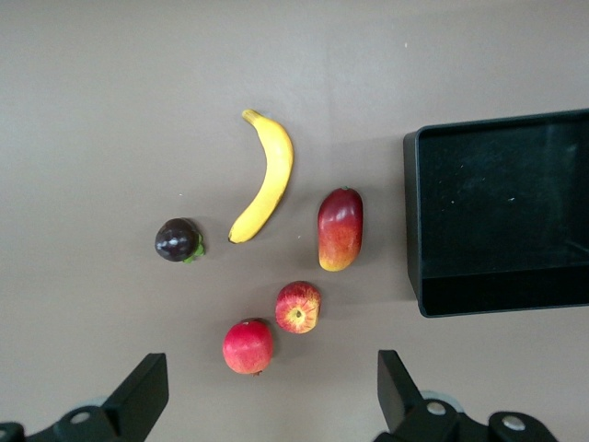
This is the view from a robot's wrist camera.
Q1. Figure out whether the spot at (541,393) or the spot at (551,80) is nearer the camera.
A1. the spot at (551,80)

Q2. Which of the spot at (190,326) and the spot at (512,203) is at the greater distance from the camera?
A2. the spot at (190,326)

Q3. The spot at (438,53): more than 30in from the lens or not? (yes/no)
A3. no

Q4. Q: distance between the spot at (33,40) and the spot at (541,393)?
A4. 37.4in

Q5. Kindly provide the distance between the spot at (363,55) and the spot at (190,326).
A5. 19.4in

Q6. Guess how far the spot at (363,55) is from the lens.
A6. 18.7in

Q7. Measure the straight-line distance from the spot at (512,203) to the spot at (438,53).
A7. 9.3in

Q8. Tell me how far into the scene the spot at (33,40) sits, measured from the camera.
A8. 19.3in

